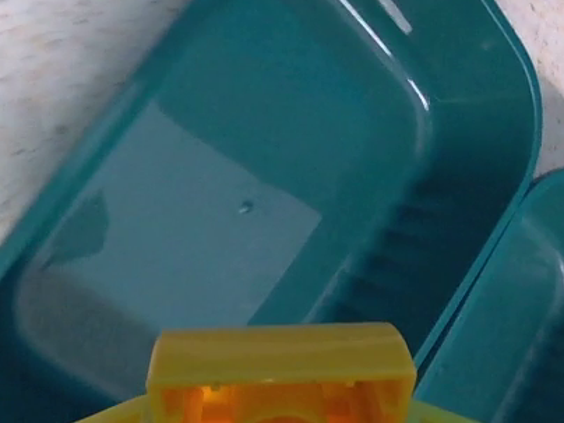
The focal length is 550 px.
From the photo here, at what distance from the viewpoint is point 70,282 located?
22.3 centimetres

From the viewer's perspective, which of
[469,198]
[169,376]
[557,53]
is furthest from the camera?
[557,53]

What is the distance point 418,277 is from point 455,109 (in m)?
0.090

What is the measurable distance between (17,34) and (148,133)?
0.061 meters

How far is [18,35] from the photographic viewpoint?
20.6 centimetres

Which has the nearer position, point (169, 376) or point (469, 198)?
point (169, 376)

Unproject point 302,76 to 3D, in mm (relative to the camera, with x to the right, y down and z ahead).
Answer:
(9, -64, 260)

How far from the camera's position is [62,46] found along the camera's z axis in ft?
0.700

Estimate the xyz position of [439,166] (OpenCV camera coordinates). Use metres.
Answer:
(0.083, -0.023, 0.289)

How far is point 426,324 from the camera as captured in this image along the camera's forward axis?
0.238 meters

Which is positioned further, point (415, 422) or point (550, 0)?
point (550, 0)

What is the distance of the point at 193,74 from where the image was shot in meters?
0.236

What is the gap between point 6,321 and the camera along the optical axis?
0.207 meters

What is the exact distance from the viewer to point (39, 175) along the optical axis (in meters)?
0.215

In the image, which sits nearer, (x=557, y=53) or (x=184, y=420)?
(x=184, y=420)

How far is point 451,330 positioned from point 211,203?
0.398 feet

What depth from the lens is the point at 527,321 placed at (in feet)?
1.186

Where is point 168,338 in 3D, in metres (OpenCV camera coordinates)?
(-0.016, 0.018, 0.076)

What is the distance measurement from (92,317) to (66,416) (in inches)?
1.60

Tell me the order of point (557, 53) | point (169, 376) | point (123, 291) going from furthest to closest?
point (557, 53) > point (123, 291) > point (169, 376)

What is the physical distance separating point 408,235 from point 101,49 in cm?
16.9

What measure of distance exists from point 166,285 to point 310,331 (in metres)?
0.174

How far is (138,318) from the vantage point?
239 mm
